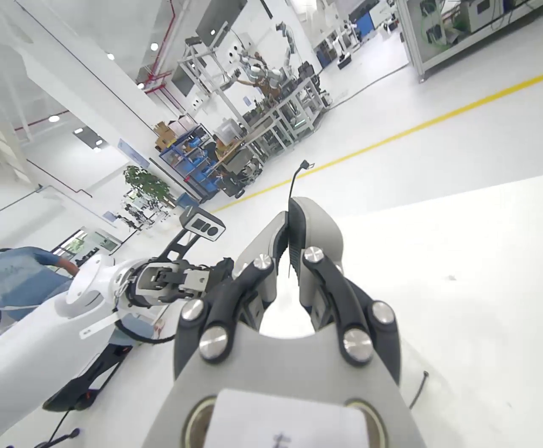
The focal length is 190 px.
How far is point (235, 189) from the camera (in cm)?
401.9
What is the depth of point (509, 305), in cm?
23.4
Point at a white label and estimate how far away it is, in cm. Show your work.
Pixel: (246, 419)
Opposite edges: (211, 418), (364, 418)
Size in the image = 364 - 211 = 153 px
True size ≈ 3.7 cm
Distance = focal length * true size / size in the image = 190 * 3.7 / 153 = 4.6 cm
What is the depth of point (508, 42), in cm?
179.9
